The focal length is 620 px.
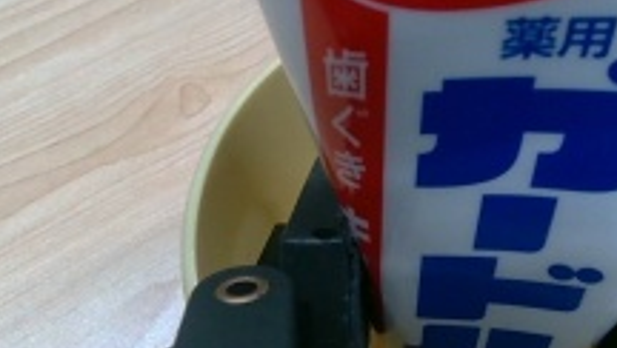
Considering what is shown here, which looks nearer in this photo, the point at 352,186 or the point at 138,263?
the point at 352,186

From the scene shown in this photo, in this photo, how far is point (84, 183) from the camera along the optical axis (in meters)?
0.21

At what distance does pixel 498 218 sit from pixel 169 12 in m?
0.21

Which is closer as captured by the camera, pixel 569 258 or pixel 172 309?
pixel 569 258

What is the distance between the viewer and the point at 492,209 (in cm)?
5.9

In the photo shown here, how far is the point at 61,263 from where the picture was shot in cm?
20.1

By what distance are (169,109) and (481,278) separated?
0.18m

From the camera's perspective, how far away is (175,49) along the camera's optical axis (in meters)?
0.24

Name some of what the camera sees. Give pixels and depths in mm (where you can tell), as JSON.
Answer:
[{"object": "yellow cup", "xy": [235, 169]}, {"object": "white toothpaste tube", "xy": [549, 72], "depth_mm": 46}]

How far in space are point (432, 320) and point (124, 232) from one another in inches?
5.73

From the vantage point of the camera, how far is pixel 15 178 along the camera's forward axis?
21.9 centimetres

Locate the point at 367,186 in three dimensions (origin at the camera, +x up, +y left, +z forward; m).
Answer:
(-0.001, -0.006, 0.062)

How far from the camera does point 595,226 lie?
2.29 inches

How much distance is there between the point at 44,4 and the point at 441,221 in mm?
237

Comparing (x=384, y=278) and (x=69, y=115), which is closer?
(x=384, y=278)

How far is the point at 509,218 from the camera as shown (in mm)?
60

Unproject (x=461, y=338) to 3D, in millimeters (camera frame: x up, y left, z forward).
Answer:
(-22, -20, 80)

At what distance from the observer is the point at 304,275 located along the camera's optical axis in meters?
0.08
